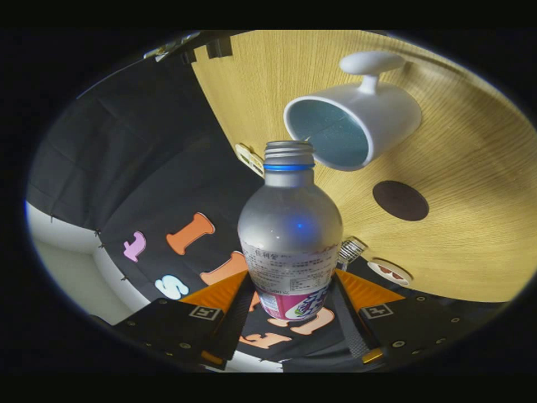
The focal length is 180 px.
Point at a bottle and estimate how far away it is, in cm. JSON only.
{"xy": [290, 234], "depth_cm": 8.8}
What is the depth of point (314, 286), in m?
0.105
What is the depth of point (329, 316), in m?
0.708
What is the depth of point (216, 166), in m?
0.762
